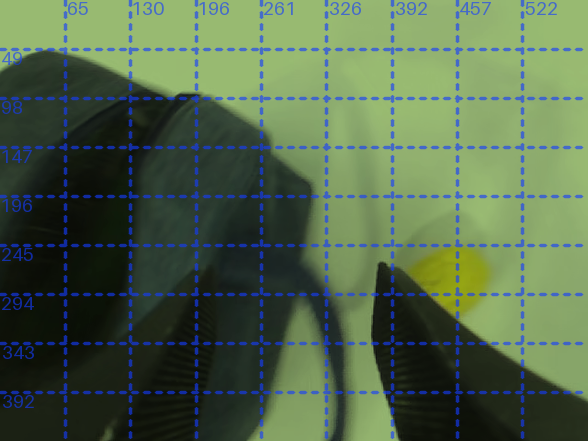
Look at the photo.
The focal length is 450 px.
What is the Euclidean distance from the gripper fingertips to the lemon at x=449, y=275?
8.5in.

